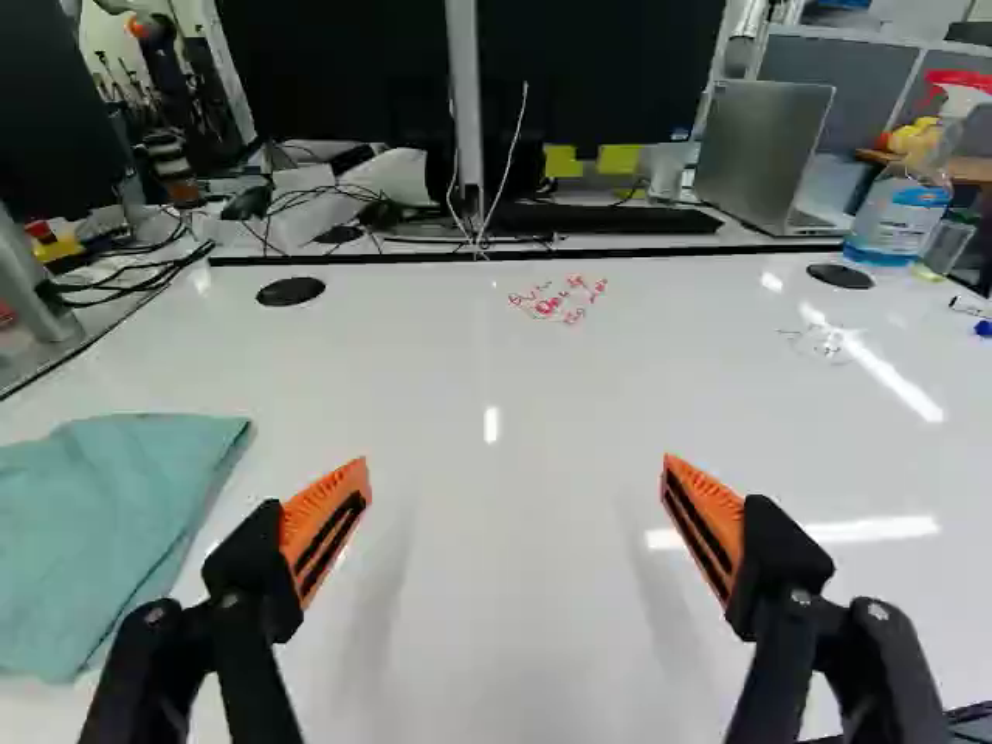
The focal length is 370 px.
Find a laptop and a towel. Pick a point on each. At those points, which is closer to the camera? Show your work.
Laptop: pixel (764, 152), depth: about 66.2 cm
Towel: pixel (117, 520), depth: about 23.2 cm
Depths: 23.2 < 66.2
Closer to the camera: towel
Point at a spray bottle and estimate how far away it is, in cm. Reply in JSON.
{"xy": [905, 196], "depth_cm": 54.2}
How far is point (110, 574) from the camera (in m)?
0.210
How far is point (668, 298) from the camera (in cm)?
51.4
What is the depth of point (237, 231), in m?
0.607
